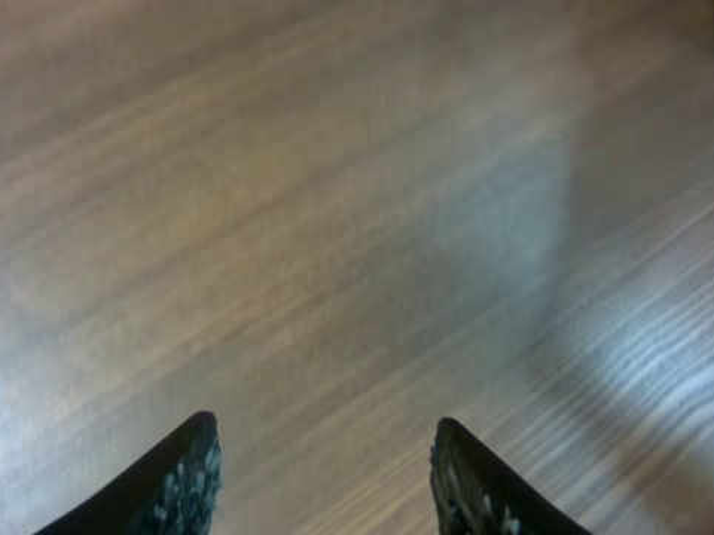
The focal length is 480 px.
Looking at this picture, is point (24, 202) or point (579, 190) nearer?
point (24, 202)

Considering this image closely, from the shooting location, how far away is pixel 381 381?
1.044 feet

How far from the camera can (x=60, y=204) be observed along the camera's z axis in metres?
0.274

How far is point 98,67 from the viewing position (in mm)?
286

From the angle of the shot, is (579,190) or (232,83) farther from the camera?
(579,190)

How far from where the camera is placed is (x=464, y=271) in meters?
0.343

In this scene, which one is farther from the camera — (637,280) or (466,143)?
(637,280)

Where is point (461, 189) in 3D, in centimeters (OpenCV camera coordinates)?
(7.4, -5.6, 34.8)

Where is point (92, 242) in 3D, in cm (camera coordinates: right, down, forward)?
(-15.6, -1.5, 27.7)

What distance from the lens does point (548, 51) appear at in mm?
380

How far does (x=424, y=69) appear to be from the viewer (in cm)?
34.8

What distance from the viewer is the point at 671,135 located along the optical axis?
0.406m

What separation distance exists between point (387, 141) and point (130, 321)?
203 mm

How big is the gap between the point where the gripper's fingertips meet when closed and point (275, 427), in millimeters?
217

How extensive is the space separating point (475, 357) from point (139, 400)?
219mm

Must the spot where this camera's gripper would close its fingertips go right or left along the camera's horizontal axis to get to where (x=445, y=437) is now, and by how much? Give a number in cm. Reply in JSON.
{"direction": "right", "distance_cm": 2.1}

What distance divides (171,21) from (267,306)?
0.192m

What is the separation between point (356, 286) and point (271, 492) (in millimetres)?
139

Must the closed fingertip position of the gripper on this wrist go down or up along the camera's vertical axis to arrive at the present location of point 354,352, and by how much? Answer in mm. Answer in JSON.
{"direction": "down", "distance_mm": 22}

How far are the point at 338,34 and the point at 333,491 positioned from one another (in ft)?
0.996

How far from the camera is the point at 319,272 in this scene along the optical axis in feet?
1.027

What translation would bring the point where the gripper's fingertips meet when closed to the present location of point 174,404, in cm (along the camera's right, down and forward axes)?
(-10.3, 4.8, 18.6)

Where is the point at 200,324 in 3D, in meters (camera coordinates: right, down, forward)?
(-0.096, 0.035, 0.290)

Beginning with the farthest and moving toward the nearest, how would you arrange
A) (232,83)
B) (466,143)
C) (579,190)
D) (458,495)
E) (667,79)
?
(667,79) > (579,190) > (466,143) > (232,83) > (458,495)

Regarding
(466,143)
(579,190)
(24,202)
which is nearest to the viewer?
(24,202)

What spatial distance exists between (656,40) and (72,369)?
50.2 centimetres

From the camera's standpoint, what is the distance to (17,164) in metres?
0.269
